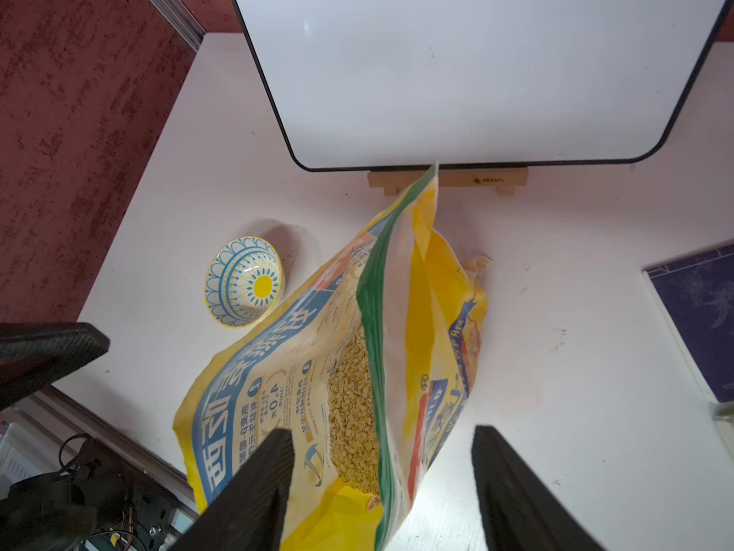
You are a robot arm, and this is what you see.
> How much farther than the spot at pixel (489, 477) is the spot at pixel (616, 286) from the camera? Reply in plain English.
It's 0.258 meters deeper.
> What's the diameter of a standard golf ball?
About 43 mm
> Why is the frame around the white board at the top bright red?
It isn't red, the board's edge is black.
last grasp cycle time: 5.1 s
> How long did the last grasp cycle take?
The last grasp cycle took 5.1 s.
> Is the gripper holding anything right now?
No, its fingers are open and nothing is clearly gripped between them.
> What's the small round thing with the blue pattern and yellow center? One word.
Bowl
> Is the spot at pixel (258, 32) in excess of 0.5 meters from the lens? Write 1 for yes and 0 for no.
0
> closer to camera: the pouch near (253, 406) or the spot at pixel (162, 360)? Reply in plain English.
It looks like the pouch near (253, 406) is nearer.
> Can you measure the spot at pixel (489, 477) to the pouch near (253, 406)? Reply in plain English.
About 0.153 meters apart.
